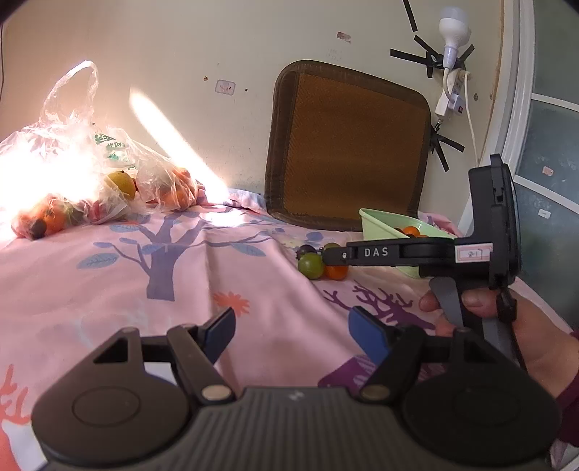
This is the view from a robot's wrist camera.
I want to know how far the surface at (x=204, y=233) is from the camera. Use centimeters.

31.6 cm

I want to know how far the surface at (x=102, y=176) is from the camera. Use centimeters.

30.6 cm

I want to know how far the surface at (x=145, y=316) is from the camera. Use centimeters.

17.2 cm

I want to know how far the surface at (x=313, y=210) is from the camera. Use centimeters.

54.6 cm

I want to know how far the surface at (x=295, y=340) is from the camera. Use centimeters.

19.7 cm

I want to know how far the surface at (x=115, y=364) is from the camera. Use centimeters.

6.1 cm

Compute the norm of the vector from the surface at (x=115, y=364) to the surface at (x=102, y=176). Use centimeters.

36.0 cm

